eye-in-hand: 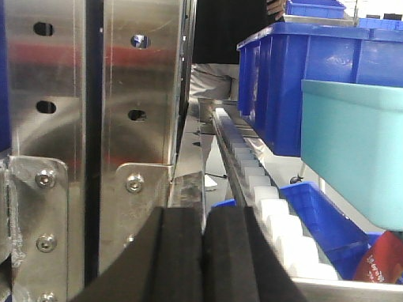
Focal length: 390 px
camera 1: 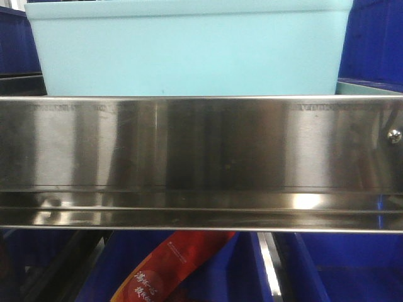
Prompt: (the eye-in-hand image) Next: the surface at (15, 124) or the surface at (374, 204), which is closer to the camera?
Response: surface at (15, 124)

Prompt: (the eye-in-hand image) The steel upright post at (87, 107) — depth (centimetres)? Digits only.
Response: 25.5

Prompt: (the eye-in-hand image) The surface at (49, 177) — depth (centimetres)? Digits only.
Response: 27.3

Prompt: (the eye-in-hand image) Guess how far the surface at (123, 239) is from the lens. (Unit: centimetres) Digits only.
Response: 30.7

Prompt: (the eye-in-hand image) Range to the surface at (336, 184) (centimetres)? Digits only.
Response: 39.7

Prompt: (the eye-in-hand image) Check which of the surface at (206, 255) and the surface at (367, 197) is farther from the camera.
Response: surface at (367, 197)

